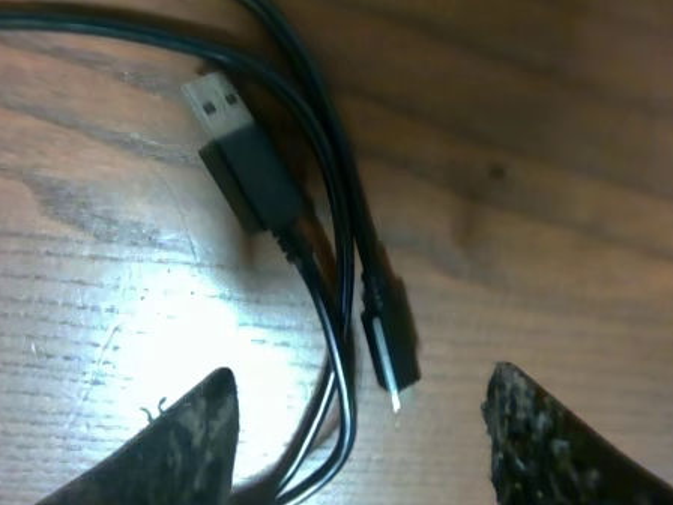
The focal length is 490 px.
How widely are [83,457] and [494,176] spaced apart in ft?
0.429

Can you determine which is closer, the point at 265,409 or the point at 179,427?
the point at 179,427

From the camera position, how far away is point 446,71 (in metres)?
0.111

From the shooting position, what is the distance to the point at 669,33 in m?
0.113

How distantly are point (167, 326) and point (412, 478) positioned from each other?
0.274 ft

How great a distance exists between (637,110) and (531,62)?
0.031 m

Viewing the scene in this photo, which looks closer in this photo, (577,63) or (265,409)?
(577,63)

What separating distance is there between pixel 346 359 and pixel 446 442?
0.141 ft

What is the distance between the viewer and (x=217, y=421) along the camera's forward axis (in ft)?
0.271

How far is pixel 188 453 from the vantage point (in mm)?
72

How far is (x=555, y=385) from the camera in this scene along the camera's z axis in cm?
14.0

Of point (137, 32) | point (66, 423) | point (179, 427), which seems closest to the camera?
point (179, 427)

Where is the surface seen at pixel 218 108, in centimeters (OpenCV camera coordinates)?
(-2.6, -3.2, 10.9)

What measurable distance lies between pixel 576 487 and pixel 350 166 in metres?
0.078

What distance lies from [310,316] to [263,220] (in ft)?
0.096

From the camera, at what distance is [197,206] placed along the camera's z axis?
0.381 ft

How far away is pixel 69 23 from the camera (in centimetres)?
10.1

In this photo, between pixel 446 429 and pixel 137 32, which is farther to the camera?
pixel 446 429

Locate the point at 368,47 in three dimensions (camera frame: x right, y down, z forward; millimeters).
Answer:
(7, -46, 108)

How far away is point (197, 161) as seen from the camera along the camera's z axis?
0.113 m

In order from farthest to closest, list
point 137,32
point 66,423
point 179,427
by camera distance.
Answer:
point 66,423, point 137,32, point 179,427

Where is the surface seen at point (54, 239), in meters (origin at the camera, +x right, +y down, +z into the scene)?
(-0.066, -0.003, 0.116)

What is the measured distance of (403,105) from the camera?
0.369 feet
